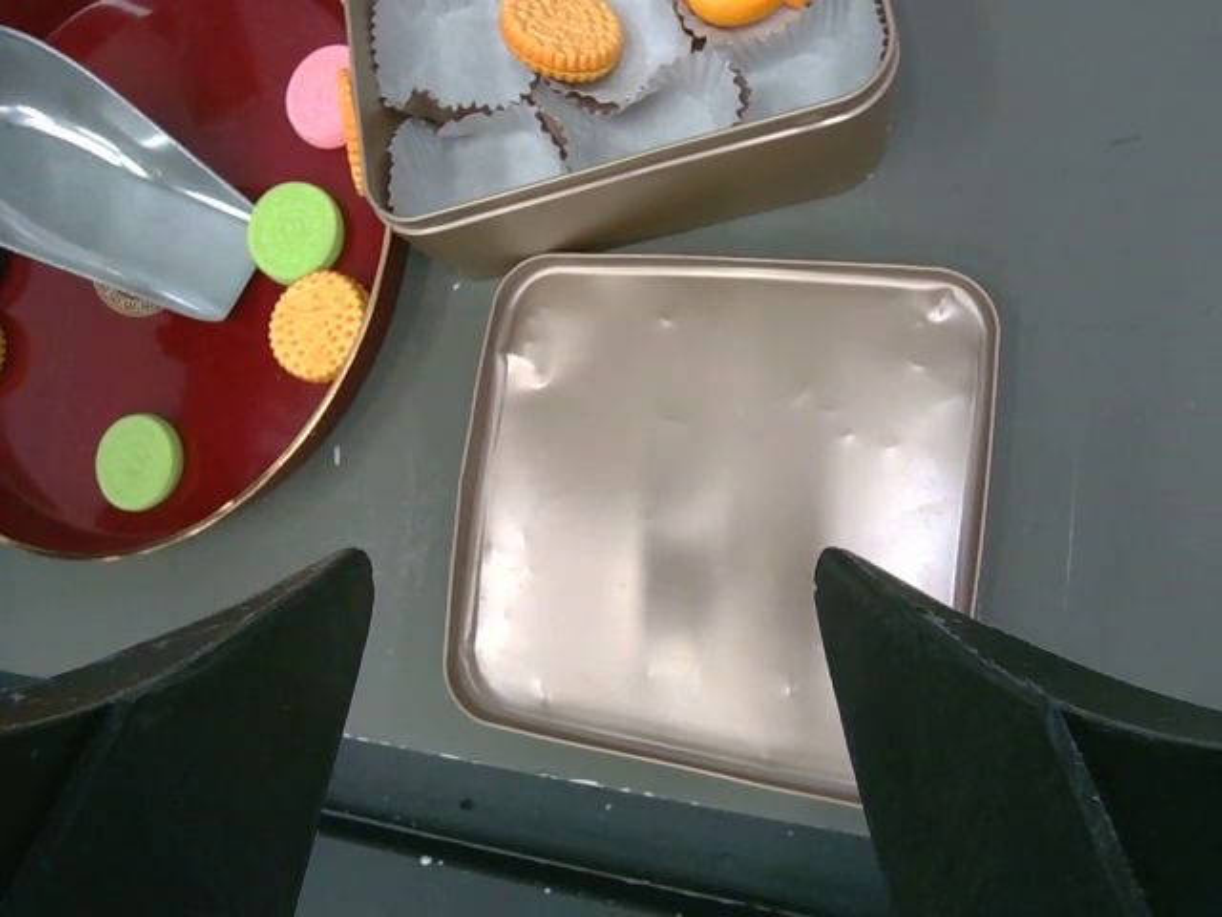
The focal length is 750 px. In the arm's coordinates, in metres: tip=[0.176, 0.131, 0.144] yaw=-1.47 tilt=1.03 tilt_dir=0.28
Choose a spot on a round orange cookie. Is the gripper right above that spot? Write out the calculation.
Round orange cookie: at (319, 310)
Where the gripper would land: (698, 566)
Offset right in the picture ≈ -0.158 m
Offset up in the picture ≈ 0.106 m
Picture right, in the arm's axes = (cos(yaw), sin(yaw)) = (cos(-1.47), sin(-1.47)) = (0.101, -0.995)
Picture up, in the arm's axes = (-sin(yaw), cos(yaw)) = (0.995, 0.101)
Move = offset right × picture right + offset up × picture up = -0.158 × (0.101, -0.995) + 0.106 × (0.995, 0.101) = (0.090, 0.168) m
Goal = tip + move = (0.176, 0.131) + (0.090, 0.168) = (0.266, 0.299) m
Distance to move = √(0.090² + 0.168²) = 0.191 m
Lined up (within 0.02 m)? 0.191 ≥ 0.02, so no
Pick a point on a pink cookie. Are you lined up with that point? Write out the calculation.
Pink cookie: at (312, 100)
Where the gripper would land: (698, 566)
Offset right in the picture ≈ -0.169 m
Offset up in the picture ≈ 0.205 m
Picture right, in the arm's axes = (cos(yaw), sin(yaw)) = (cos(-1.47), sin(-1.47)) = (0.101, -0.995)
Picture up, in the arm's axes = (-sin(yaw), cos(yaw)) = (0.995, 0.101)
Move = offset right × picture right + offset up × picture up = -0.169 × (0.101, -0.995) + 0.205 × (0.995, 0.101) = (0.187, 0.189) m
Goal = tip + move = (0.176, 0.131) + (0.187, 0.189) = (0.363, 0.320) m
Distance to move = √(0.187² + 0.189²) = 0.266 m
Lined up (within 0.02 m)? 0.266 ≥ 0.02, so no
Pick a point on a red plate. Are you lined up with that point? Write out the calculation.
Red plate: at (205, 65)
Where the gripper would land: (698, 566)
Offset right in the picture ≈ -0.237 m
Offset up in the picture ≈ 0.239 m
Picture right, in the arm's axes = (cos(yaw), sin(yaw)) = (cos(-1.47), sin(-1.47)) = (0.101, -0.995)
Picture up, in the arm's axes = (-sin(yaw), cos(yaw)) = (0.995, 0.101)
Move = offset right × picture right + offset up × picture up = -0.237 × (0.101, -0.995) + 0.239 × (0.995, 0.101) = (0.214, 0.260) m
Goal = tip + move = (0.176, 0.131) + (0.214, 0.260) = (0.390, 0.391) m
Distance to move = √(0.214² + 0.260²) = 0.337 m
Lined up (within 0.02 m)? 0.337 ≥ 0.02, so no
